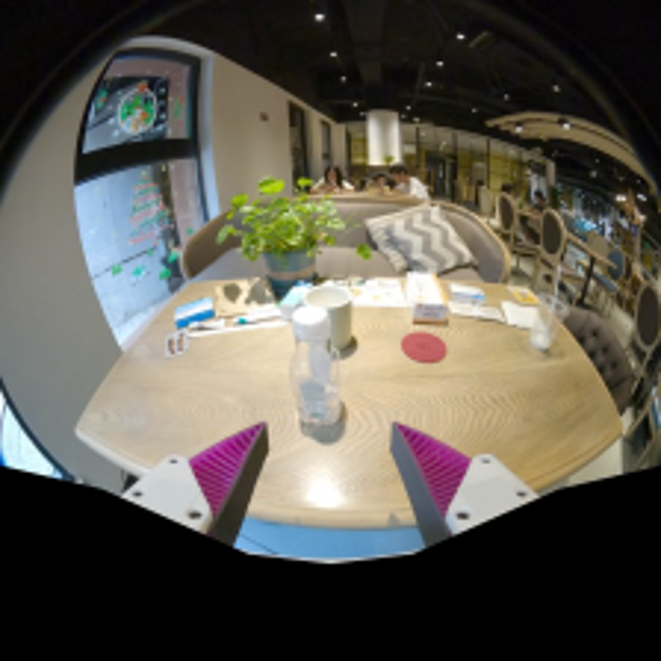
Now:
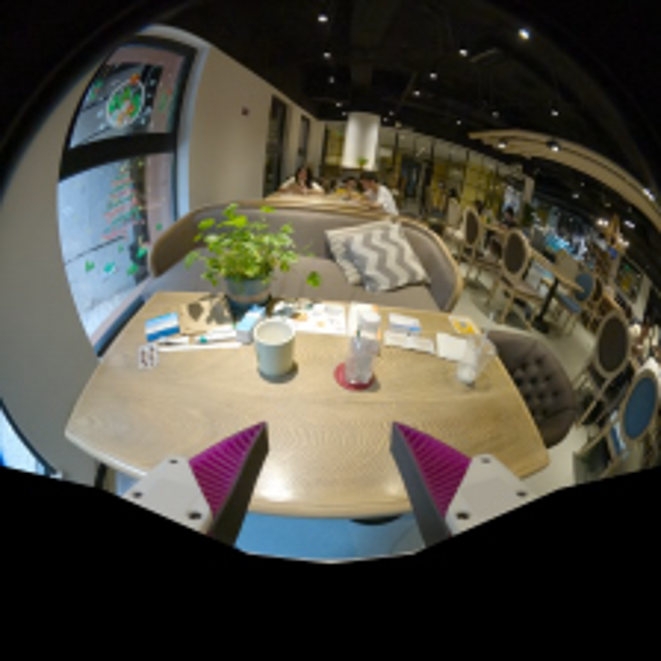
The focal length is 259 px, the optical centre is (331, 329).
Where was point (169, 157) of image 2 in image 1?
[193, 162]
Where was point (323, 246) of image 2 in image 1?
[364, 235]
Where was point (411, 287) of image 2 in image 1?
[460, 270]
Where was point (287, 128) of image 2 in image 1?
[308, 133]
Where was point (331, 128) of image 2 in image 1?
[352, 130]
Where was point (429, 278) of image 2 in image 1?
[476, 260]
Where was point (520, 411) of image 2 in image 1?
[595, 379]
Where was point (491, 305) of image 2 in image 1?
[534, 291]
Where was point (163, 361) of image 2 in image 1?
[194, 346]
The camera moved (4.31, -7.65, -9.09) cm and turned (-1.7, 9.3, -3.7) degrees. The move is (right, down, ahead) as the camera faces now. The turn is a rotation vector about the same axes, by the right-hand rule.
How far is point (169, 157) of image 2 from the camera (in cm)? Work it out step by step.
Match in image 1: (193, 162)
Lens distortion: too large to triangulate
Depth ≈ 125.6 cm
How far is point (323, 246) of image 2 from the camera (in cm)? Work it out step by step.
Match in image 1: (364, 235)
Lens distortion: small
With the camera's turn undone = (364, 235) rotated by (1.7, -9.3, 3.7) degrees = (328, 228)
Disparity in y = 228 - 246 = -18 px
Pixels from centre = 228 - 329 = -101 px
Depth = (focal length * move down - pixels from centre * move ahead) / disparity = (259 * (-7.65) - (-101) * (-9.09)) / (-18) = (-1981.35 - 918.09) / (-18) = -2899.44 / (-18) = 161.1 cm
